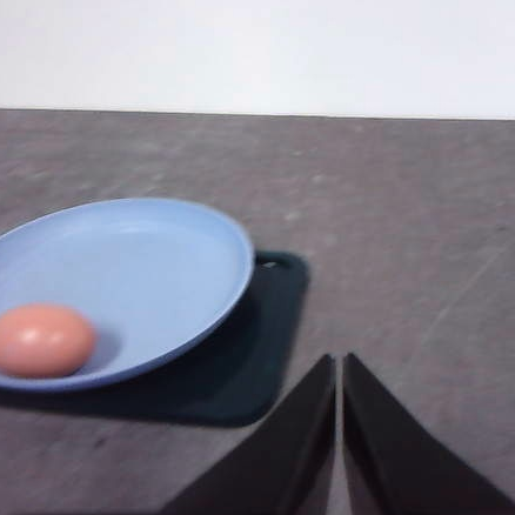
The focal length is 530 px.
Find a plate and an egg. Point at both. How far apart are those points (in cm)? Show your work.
Plate: pixel (152, 267), depth ~ 40.1 cm
Egg: pixel (39, 340), depth ~ 29.0 cm
Gap across the image ~ 4.1 cm
Depth gap = 40.1 - 29.0 = 11.1 cm
Straight-line distance = sqrt(gap across the image**2 + depth gap**2) = sqrt(4.1**2 + 11.1**2) = 11.8 cm
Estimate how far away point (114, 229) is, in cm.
43.0
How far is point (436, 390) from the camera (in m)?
0.314
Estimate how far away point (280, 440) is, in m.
0.083
